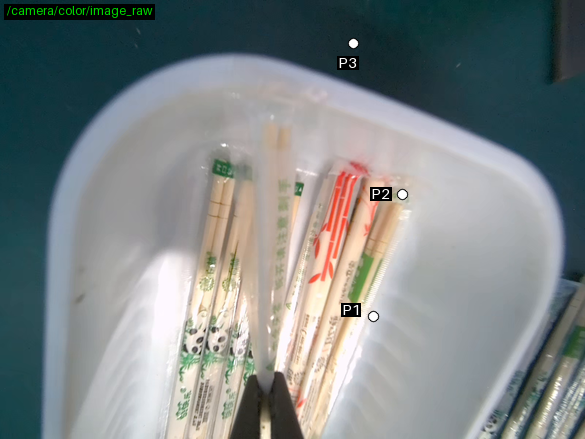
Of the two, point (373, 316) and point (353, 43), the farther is point (373, 316).
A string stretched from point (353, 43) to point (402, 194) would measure 0.073 meters.
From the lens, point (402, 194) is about 0.139 meters away.
